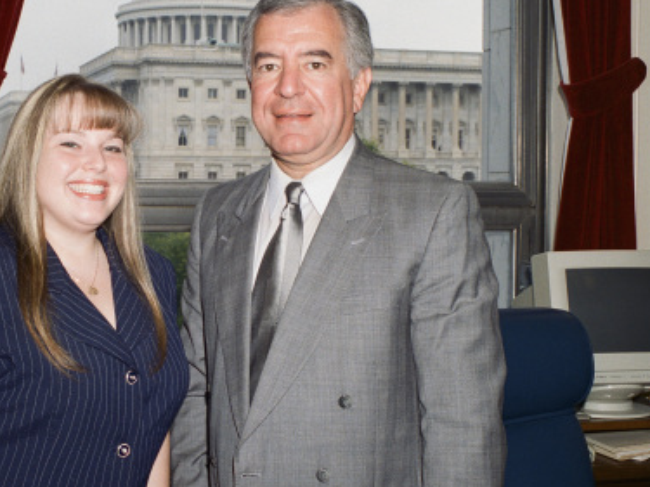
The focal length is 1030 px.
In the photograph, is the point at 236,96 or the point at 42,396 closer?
the point at 42,396

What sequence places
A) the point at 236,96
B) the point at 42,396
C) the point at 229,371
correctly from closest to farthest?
the point at 42,396 < the point at 229,371 < the point at 236,96

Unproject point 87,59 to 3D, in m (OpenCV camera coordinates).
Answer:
(-0.75, -0.58, 3.20)

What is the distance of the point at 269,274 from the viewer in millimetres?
1839

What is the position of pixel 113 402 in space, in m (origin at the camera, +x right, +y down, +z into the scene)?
(-0.33, 0.25, 1.58)

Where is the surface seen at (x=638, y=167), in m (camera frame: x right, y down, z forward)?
(1.03, -0.25, 3.57)

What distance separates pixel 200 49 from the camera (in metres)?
3.34

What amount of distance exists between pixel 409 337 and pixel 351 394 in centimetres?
15

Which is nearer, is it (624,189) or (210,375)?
(210,375)

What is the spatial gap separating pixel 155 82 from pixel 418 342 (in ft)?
5.99

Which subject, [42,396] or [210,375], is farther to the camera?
[210,375]

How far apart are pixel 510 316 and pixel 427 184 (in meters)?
0.64

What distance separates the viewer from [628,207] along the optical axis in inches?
135

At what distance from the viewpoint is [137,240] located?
1.81 metres

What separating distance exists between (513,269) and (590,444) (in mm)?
801

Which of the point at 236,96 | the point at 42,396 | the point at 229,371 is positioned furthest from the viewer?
the point at 236,96

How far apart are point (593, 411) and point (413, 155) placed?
3.43 feet

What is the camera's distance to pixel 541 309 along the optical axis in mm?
2458

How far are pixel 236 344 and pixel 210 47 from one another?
1.75 meters

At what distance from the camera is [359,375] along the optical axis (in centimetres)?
175

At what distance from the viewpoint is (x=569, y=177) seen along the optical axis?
3.42 metres

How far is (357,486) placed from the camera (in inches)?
68.9

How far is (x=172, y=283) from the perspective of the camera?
1.89 m
